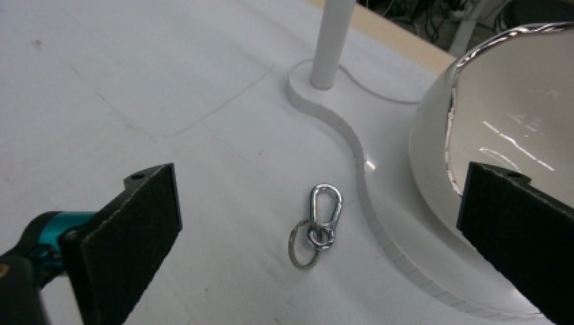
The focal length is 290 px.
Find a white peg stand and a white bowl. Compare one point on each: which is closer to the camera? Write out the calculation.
White peg stand: pixel (332, 41), depth ≈ 21.6 cm
White bowl: pixel (500, 115), depth ≈ 19.0 cm
Compare the depths: 19.0 < 21.6
Closer: white bowl
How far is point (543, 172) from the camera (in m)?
0.185
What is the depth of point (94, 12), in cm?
28.6
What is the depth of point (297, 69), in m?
0.256
